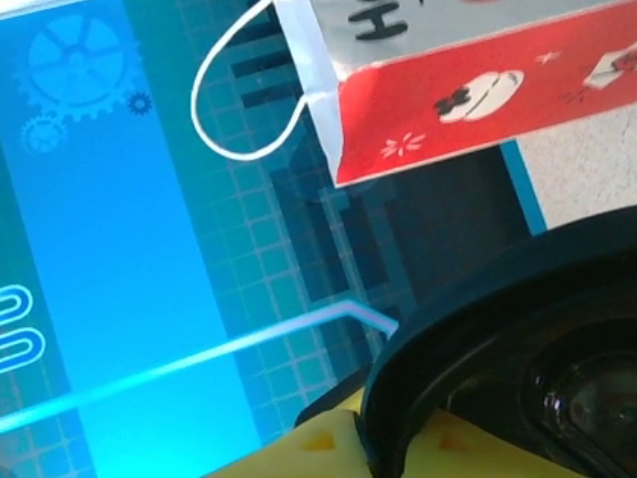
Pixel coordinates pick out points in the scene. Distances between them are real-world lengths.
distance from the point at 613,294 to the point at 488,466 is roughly 26 mm
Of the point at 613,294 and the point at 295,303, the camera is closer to the point at 613,294.
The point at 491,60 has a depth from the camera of 221 mm.
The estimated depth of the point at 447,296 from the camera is 71 mm.
